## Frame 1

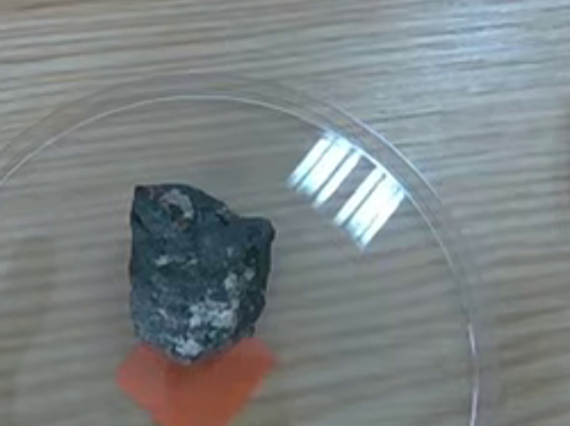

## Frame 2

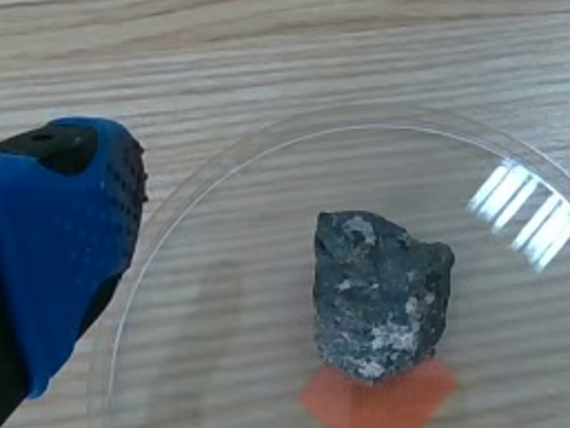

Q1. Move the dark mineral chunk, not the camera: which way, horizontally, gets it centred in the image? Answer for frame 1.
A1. Right

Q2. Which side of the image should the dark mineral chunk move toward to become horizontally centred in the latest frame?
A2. Left

